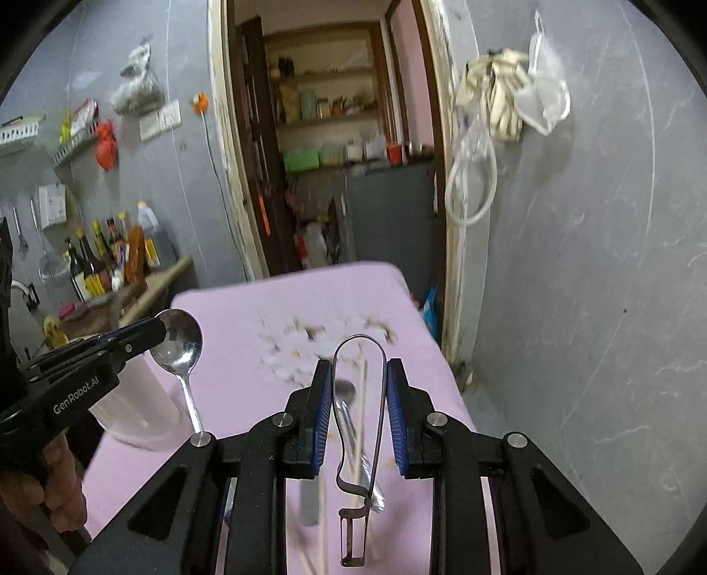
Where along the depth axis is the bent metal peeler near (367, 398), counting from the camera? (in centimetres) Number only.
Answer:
27.8
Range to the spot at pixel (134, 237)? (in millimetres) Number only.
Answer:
647
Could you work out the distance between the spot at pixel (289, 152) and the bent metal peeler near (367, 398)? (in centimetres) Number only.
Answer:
190.1
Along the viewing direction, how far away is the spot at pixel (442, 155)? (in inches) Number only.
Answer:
31.5
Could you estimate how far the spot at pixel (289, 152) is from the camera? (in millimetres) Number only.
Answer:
1711
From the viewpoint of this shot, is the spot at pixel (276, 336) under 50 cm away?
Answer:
Yes
